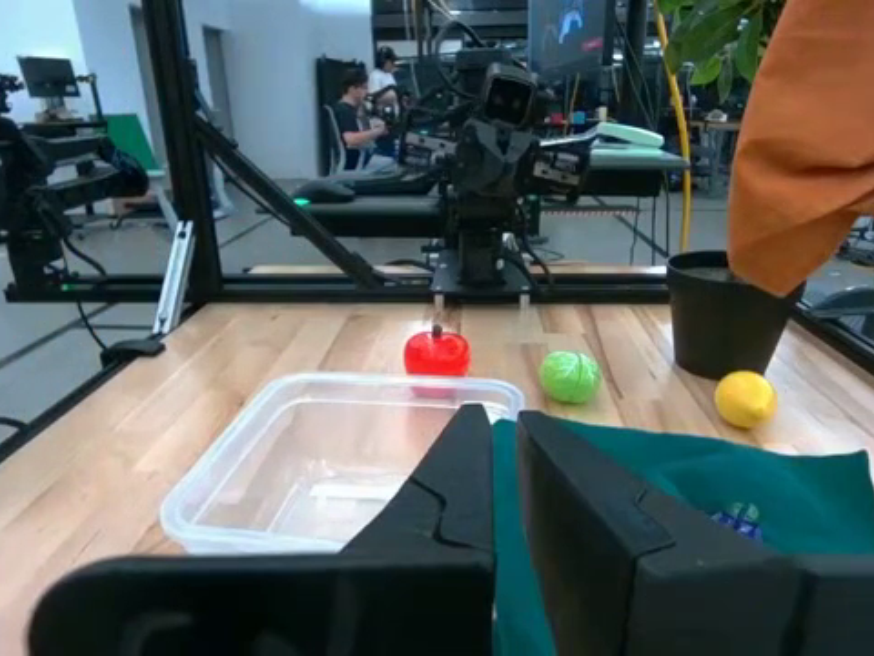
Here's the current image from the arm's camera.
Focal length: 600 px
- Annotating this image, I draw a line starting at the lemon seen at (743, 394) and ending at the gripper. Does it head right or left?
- Left.
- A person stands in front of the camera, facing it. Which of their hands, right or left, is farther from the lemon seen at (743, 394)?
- Right.
